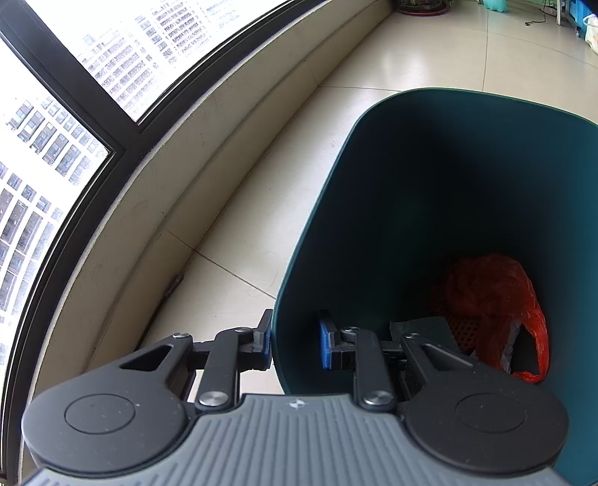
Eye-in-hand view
Judging from the image, how far is the orange-red bag at (x=497, y=299) from the spot at (x=180, y=230)?

0.579m

Judging from the image, how far is the spot at (x=255, y=40) from the spot at (x=304, y=193)?

0.441m

Judging from the image, how far is the spot at (x=426, y=177) from the spot at (x=143, y=270)?

0.537m

Judging from the image, how far is the spot at (x=514, y=187) from the spot at (x=93, y=78)?

0.647m

